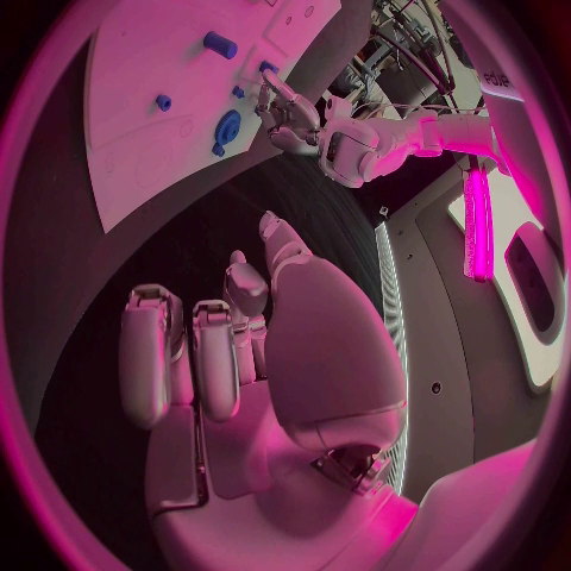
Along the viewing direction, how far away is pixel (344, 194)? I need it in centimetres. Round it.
The depth of pixel (344, 194) is 226cm.
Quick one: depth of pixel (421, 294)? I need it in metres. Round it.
The distance from the camera to pixel (421, 294) is 1.29m.
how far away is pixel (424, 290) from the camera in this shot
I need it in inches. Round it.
The camera sees pixel (424, 290) at a depth of 50in.
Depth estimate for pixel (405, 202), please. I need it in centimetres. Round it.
The distance from the camera to pixel (405, 202) is 236cm.
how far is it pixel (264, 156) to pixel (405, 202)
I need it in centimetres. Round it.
The distance from pixel (264, 156) to pixel (405, 202) is 315cm.
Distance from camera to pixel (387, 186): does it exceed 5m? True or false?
False.
